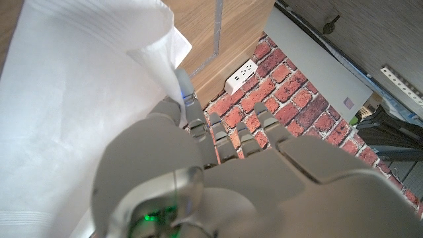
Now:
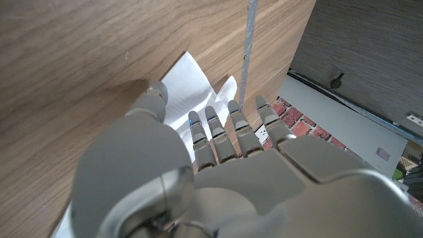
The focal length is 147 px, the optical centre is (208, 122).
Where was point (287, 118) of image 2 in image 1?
[271, 60]
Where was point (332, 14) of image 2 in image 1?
out of view
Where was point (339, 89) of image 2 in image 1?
[330, 35]
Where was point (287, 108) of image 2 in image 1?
[272, 49]
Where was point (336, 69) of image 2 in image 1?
[334, 9]
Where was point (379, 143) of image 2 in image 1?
[349, 93]
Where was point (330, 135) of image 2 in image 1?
[307, 80]
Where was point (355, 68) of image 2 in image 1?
[353, 10]
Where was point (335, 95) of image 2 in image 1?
[324, 42]
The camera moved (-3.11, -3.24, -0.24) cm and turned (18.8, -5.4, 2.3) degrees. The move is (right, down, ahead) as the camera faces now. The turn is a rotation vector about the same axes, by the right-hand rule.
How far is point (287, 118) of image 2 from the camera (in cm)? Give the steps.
Same point in image 1: (271, 60)
Lens distortion: small, but non-square pixels can throw off triangulation
Estimated depth ≈ 72.8 cm
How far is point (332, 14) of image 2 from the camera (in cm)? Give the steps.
Same point in image 1: out of view, so can't triangulate
Estimated depth ≈ 118.1 cm
